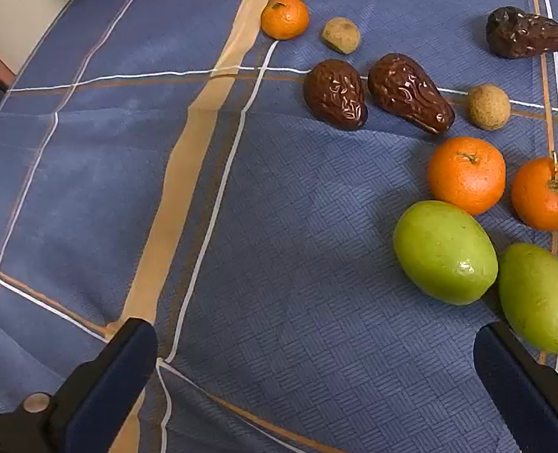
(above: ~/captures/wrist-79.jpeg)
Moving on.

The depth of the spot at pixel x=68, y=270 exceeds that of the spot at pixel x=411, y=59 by 7cm.
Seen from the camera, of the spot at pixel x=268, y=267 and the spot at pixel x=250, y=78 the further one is the spot at pixel x=250, y=78.
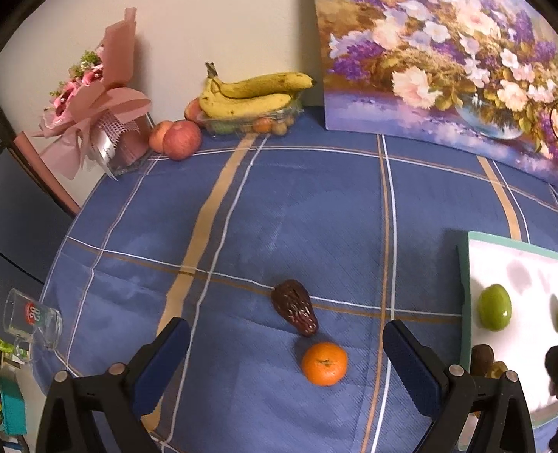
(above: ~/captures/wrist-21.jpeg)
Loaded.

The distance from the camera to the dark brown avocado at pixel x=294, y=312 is 19cm.
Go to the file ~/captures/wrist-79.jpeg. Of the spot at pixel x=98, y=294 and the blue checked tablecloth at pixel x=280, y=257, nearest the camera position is the blue checked tablecloth at pixel x=280, y=257.
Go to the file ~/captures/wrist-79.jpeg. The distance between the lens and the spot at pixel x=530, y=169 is 15cm.
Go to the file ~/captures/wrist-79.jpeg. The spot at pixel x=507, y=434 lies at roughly 13cm from the camera.
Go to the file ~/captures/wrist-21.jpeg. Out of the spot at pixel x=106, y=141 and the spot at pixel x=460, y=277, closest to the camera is the spot at pixel x=460, y=277.
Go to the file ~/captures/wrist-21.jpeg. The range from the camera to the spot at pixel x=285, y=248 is 26cm.
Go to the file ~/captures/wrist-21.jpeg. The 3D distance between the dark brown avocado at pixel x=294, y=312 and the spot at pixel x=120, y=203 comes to 40cm.
